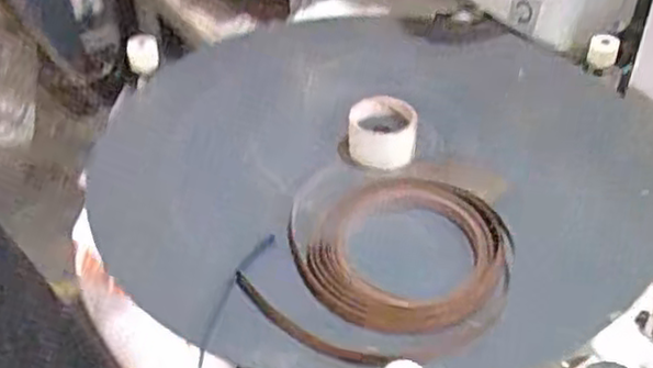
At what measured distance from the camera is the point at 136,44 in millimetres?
1169

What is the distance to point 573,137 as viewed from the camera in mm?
1068

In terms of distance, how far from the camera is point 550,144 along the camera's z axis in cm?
106.9

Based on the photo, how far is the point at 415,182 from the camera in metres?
0.940

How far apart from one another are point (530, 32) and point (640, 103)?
9.00 inches

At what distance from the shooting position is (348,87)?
1133mm

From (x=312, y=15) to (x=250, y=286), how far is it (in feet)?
2.086

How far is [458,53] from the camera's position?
3.753ft

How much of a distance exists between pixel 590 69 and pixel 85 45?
6.192 ft

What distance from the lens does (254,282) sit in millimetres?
846

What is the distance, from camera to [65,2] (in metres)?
2.583

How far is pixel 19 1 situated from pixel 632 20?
2098 mm

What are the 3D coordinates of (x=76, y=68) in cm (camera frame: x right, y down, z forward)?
(-81.3, -37.3, 261.5)

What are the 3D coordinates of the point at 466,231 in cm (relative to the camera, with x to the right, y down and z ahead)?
(16.2, 5.4, 88.7)

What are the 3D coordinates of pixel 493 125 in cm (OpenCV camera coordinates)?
(23.1, -8.0, 107.3)

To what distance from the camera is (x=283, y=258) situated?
875 millimetres

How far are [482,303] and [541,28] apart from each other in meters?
0.610

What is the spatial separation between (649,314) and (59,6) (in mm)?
2134
